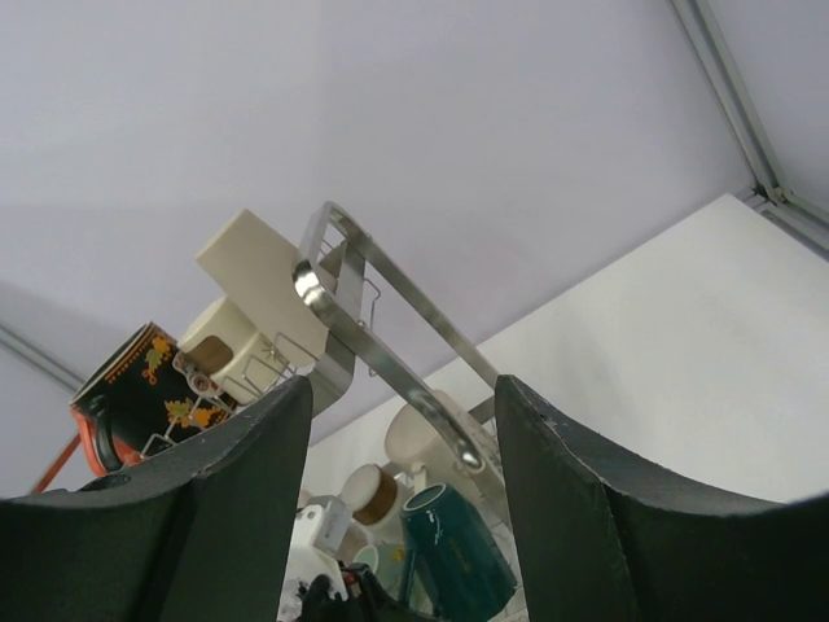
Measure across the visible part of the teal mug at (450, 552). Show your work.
Actual size ~ 9.1 cm
Edges: (405, 550), (502, 555)
Apparent size = sqrt((502 - 405)**2 + (555 - 550)**2) = 97 px
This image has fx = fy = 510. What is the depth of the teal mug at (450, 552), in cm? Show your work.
Depth = focal length * actual size / apparent size = 510 * 9.1 / 97 = 47.8 cm
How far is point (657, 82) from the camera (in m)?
0.696
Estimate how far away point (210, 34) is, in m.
0.677
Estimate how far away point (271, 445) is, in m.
0.104
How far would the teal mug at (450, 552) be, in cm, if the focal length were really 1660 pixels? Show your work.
Depth = focal length * actual size / apparent size = 1660 * 9.1 / 97 = 155.7 cm
